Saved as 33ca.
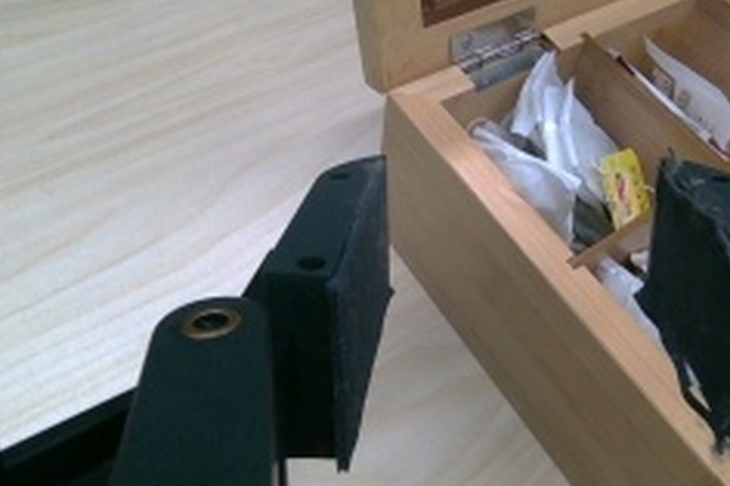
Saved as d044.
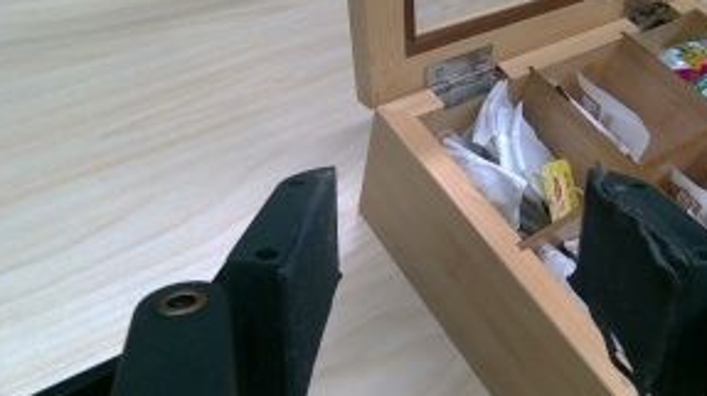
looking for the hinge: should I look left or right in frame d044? right
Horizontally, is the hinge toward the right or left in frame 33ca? right
